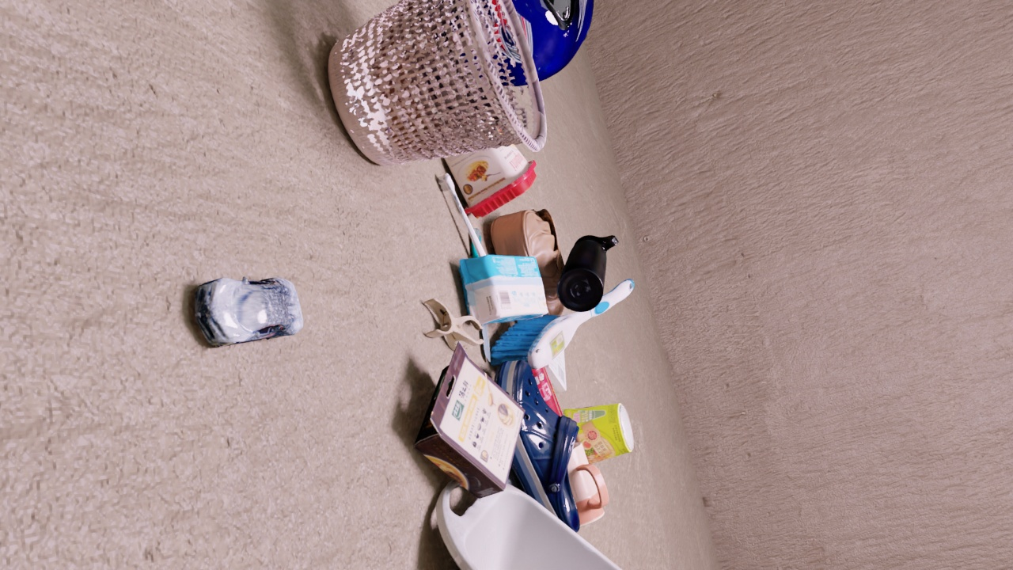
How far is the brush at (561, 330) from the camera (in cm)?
111.7
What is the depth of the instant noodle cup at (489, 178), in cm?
108.6
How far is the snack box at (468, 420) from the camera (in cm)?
78.8
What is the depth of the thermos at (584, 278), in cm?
116.4
